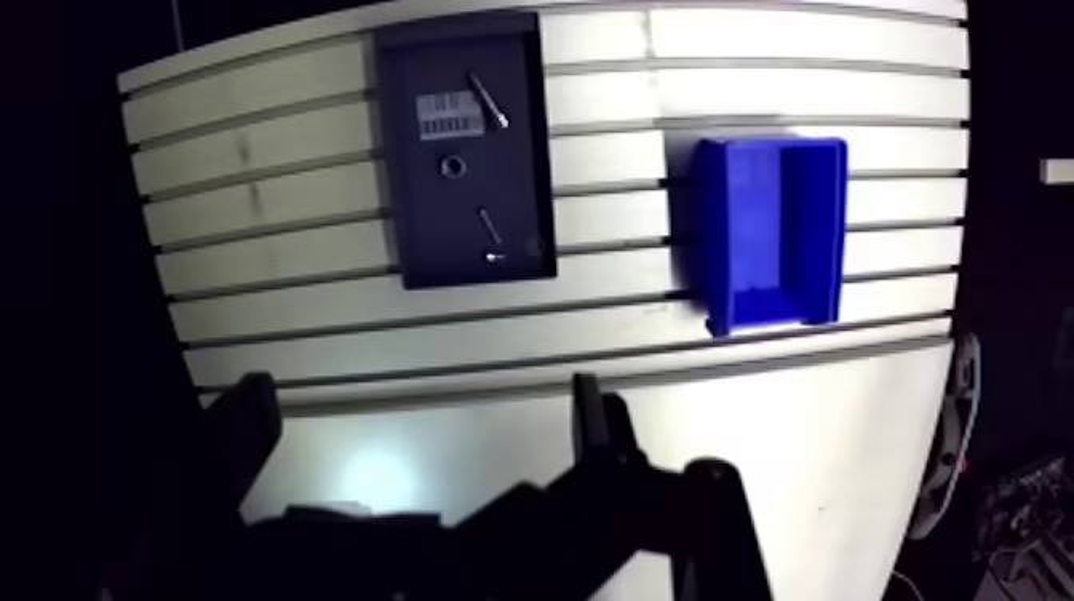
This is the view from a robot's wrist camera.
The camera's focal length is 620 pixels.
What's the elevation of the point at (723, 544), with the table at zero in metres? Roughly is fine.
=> 0.42
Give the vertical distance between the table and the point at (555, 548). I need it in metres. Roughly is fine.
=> 0.42
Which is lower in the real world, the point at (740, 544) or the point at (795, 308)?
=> point at (795, 308)
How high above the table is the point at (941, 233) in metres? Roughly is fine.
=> 0.00
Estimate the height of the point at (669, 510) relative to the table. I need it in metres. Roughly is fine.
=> 0.40
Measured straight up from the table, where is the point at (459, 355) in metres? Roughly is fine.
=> 0.00
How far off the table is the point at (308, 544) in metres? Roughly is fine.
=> 0.42
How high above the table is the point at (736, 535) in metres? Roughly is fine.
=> 0.42
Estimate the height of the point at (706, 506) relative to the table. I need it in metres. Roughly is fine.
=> 0.41
